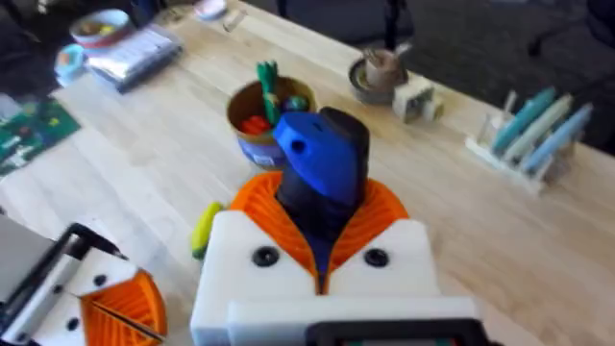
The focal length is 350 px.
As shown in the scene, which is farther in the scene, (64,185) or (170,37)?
(170,37)

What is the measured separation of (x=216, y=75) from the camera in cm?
77.8

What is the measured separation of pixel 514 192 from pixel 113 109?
0.766 metres

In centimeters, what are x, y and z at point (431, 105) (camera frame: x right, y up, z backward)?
(20.9, 10.9, -61.1)

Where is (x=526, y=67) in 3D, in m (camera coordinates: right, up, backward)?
(1.270, 0.595, -2.083)

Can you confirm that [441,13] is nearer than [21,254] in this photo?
No

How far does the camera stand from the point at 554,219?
483mm

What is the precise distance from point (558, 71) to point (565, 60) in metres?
0.128

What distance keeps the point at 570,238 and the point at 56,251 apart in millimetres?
586

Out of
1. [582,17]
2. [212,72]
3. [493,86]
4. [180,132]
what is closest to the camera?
[180,132]

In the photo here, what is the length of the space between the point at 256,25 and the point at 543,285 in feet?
2.652

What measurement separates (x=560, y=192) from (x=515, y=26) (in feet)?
7.593

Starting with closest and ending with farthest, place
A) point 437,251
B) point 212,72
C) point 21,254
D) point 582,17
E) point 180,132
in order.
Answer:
point 21,254 → point 437,251 → point 180,132 → point 212,72 → point 582,17

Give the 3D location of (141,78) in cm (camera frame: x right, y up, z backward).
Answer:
(-38.5, 20.3, -79.7)

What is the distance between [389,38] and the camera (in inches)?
33.52

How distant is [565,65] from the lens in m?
2.045

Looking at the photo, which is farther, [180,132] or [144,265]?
[180,132]

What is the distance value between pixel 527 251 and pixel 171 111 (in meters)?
0.662

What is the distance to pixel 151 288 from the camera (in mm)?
301

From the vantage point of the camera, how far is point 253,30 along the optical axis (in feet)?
2.884

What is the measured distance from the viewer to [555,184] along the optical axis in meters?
0.518

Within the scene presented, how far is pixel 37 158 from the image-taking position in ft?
2.188

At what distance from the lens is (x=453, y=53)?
224.8 centimetres
